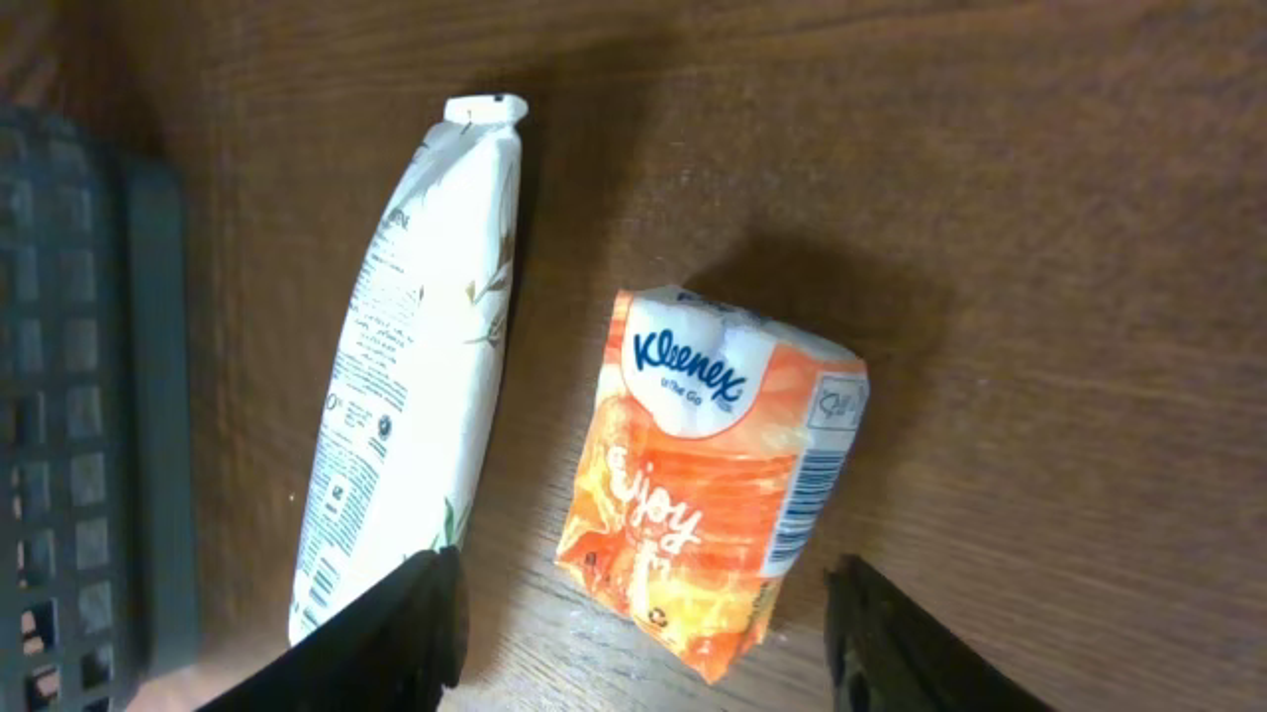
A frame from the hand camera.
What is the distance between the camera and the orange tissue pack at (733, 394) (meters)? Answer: ~0.127 m
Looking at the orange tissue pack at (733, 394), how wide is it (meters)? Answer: ~0.055 m
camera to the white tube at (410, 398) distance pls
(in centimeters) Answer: ~18.8 cm
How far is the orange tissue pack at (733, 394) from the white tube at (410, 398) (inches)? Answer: ~4.1 in
